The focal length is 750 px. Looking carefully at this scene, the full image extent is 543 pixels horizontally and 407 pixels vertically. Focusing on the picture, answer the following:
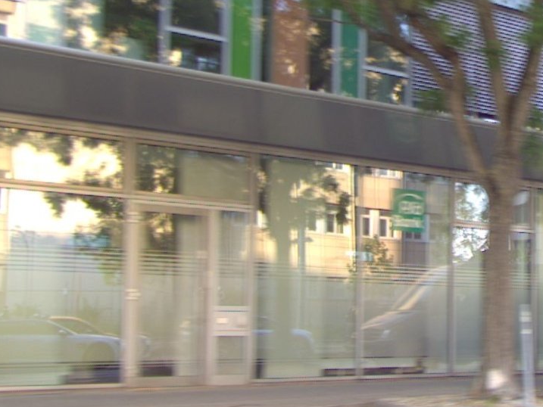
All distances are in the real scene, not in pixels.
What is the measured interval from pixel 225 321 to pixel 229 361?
70 centimetres

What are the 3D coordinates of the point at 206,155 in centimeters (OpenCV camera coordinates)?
(-96, -69, 1220)

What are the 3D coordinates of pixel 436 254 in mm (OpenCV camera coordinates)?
(2981, 866, 13324)

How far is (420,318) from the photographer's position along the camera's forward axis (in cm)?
1615

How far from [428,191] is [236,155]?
3545 mm

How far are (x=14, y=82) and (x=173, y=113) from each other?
1.97 m

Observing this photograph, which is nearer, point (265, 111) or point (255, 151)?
point (265, 111)

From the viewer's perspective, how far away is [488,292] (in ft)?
28.2

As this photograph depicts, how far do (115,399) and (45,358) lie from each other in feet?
6.18

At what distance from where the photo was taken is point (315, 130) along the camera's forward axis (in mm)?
11677

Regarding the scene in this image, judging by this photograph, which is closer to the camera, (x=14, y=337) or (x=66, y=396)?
(x=66, y=396)

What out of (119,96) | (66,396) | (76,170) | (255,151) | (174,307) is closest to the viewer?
(66,396)

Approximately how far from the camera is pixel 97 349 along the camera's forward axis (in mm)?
11066

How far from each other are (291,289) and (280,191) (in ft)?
5.14

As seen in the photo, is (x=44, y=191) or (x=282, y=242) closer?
(x=44, y=191)

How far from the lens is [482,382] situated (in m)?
8.43

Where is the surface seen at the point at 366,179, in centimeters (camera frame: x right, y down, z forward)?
(174, -43, 1364)

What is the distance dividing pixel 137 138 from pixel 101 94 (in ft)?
3.65

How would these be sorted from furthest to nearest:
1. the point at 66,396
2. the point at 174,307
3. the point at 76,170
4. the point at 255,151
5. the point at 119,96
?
the point at 76,170 → the point at 255,151 → the point at 174,307 → the point at 119,96 → the point at 66,396

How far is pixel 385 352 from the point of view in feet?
42.2

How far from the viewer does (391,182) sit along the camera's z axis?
13805mm

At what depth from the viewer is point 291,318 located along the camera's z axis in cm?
1227

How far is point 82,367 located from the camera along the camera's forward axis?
12082mm
